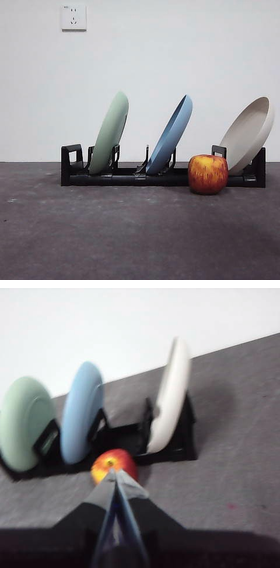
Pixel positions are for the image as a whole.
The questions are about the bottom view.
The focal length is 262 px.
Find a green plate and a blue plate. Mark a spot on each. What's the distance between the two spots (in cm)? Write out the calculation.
Green plate: at (25, 422), depth ≈ 47.7 cm
Blue plate: at (81, 419), depth ≈ 41.8 cm
Gap in the image plane ≈ 11.0 cm
Depth gap = 47.7 - 41.8 = 5.9 cm
Distance = √(gap in the image plane² + depth gap²) = √(11.0² + 5.9²) = 12.5 cm
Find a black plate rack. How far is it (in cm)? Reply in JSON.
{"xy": [182, 446], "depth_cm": 43.5}
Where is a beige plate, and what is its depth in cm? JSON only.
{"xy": [170, 402], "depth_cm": 34.9}
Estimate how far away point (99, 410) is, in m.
0.532
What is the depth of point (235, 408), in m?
0.499
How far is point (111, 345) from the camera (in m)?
0.787
